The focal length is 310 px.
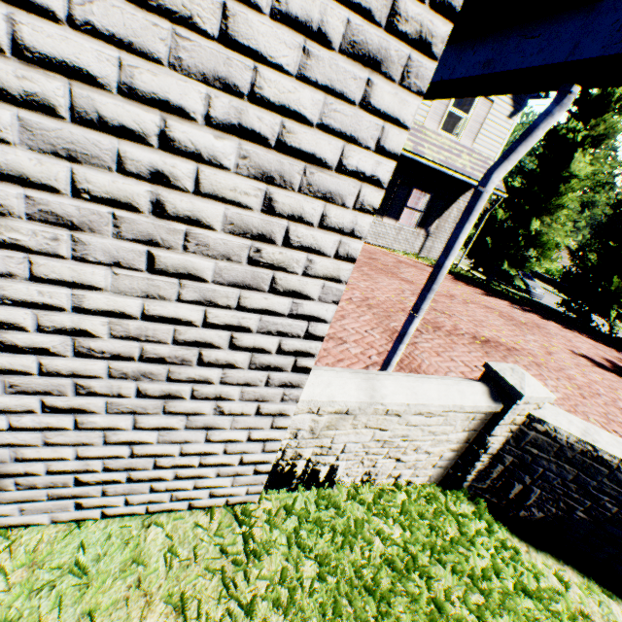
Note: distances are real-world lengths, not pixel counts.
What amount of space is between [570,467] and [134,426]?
364cm

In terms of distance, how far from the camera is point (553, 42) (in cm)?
180

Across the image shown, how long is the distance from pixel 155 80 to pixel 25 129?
16.6 inches

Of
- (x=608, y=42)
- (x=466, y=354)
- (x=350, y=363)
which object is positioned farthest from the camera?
(x=466, y=354)

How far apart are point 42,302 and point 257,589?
212cm

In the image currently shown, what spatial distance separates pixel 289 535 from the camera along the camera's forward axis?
2.30 meters

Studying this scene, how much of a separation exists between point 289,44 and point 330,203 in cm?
54

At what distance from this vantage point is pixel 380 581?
7.46ft

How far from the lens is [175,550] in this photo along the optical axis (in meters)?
2.00

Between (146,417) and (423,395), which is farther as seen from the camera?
(423,395)

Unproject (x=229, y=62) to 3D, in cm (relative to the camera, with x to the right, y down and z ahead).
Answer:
(-26, -80, 100)

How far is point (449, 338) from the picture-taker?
6.17 metres

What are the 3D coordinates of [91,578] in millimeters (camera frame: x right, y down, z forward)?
(-1272, 1555, 1806)

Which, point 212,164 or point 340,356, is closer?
point 212,164

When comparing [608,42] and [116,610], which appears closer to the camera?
[608,42]

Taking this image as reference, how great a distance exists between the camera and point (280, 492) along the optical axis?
2545mm

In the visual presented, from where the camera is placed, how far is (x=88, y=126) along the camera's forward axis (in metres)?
0.98

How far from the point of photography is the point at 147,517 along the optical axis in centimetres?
210

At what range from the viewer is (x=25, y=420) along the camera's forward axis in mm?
1458

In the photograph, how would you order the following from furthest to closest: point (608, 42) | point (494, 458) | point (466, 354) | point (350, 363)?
1. point (466, 354)
2. point (350, 363)
3. point (494, 458)
4. point (608, 42)

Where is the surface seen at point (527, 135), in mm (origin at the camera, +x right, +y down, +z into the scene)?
(1411, -1145, 2029)

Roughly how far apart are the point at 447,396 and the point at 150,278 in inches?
93.0

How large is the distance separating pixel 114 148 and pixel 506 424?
3425 mm
